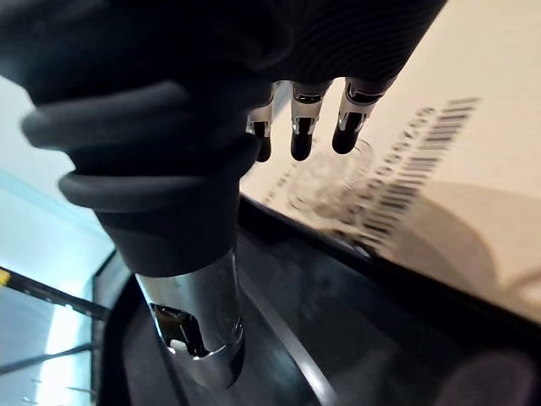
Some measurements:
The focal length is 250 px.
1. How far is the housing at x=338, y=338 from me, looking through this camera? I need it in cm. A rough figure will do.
11 cm
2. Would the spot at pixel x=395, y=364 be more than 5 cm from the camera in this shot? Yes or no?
Yes
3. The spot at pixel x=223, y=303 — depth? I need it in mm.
71 mm
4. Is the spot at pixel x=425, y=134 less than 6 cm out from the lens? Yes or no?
No
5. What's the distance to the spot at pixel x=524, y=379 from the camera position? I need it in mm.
67 mm
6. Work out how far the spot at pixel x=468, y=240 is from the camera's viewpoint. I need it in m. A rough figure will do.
0.08 m
